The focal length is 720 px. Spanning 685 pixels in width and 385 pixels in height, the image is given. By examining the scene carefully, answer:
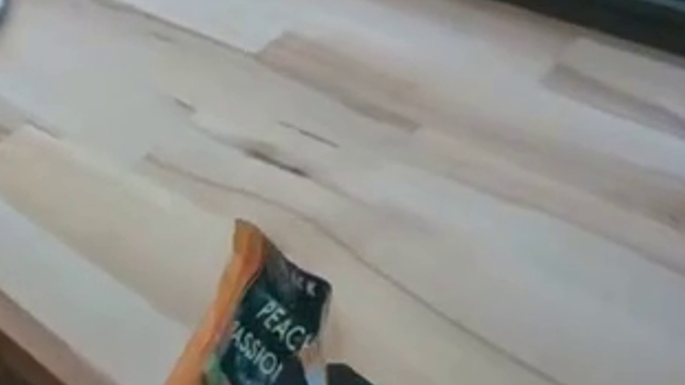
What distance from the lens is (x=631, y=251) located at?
256 millimetres

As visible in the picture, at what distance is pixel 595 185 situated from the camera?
0.278 m

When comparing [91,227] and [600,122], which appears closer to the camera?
[91,227]

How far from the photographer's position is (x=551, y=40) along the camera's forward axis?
1.117 feet

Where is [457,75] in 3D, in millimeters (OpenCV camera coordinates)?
(48, -50, 326)

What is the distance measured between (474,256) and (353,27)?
0.147m

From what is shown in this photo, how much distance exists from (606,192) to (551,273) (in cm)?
4.5

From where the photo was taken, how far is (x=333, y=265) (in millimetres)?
253

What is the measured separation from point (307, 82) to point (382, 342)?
5.47 inches

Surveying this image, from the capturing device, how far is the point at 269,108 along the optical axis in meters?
0.314

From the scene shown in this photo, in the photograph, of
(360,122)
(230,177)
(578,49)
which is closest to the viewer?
(230,177)

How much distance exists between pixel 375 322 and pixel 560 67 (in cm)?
15.6

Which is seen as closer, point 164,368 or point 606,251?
point 164,368

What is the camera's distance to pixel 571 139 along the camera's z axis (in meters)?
0.295

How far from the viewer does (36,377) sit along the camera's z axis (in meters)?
0.190

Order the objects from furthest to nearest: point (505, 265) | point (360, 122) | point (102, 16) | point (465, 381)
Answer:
1. point (102, 16)
2. point (360, 122)
3. point (505, 265)
4. point (465, 381)

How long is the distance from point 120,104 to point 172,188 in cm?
6.3

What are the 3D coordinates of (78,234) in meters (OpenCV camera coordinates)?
(-0.101, 0.016, 0.264)

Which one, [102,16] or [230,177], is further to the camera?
[102,16]

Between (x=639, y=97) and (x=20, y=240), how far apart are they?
253mm

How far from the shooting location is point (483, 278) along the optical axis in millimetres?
248

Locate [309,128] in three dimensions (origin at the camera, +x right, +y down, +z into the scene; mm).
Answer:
(-15, -26, 304)

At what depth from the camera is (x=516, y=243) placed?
259 millimetres
